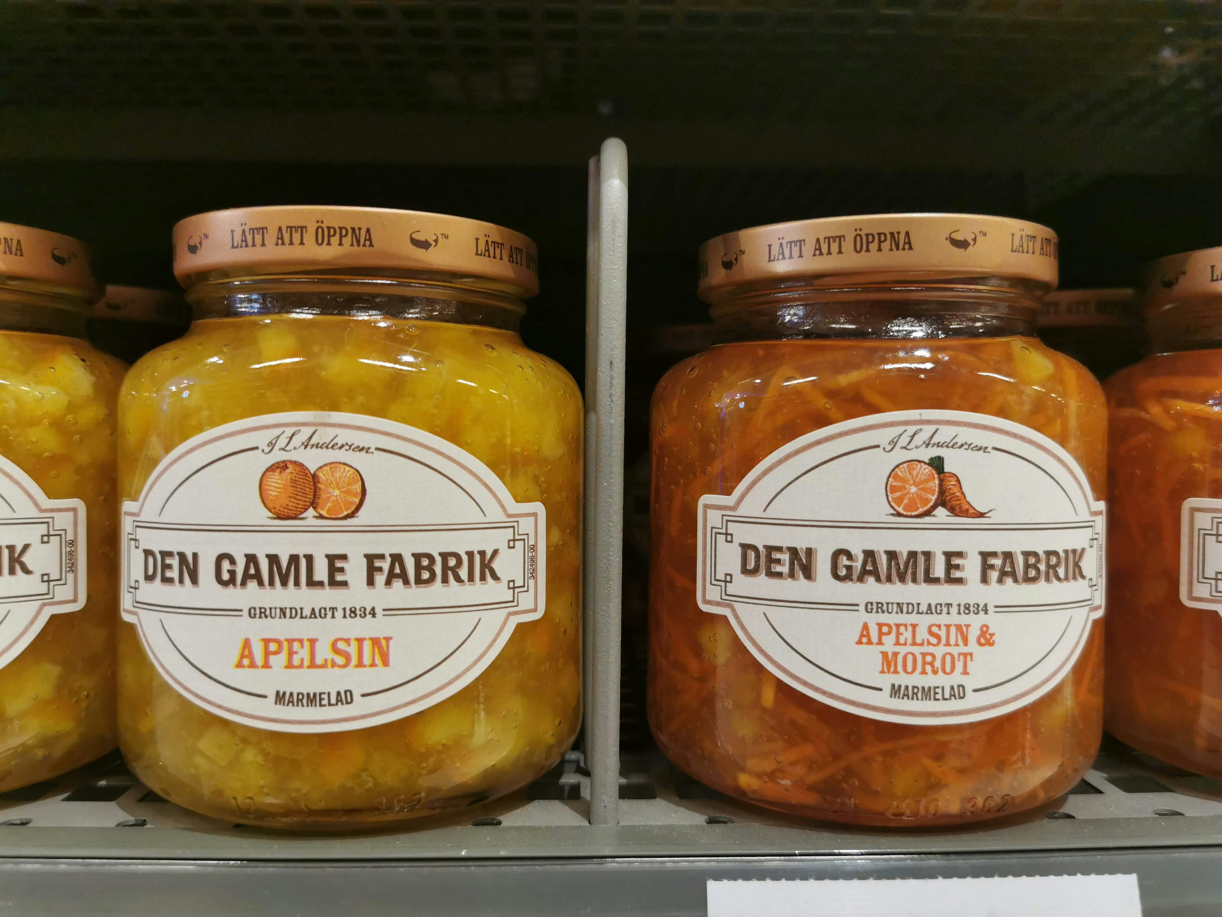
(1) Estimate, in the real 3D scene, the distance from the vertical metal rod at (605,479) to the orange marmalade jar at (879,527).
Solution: about 4.8 cm
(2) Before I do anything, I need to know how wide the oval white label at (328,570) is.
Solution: about 7.1 cm
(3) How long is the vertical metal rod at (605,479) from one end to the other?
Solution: about 11.8 cm
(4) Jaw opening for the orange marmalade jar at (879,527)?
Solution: about 7.8 cm
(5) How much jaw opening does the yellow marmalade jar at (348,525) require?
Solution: about 7.9 cm
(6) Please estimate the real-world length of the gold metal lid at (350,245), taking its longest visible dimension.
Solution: about 6.4 cm
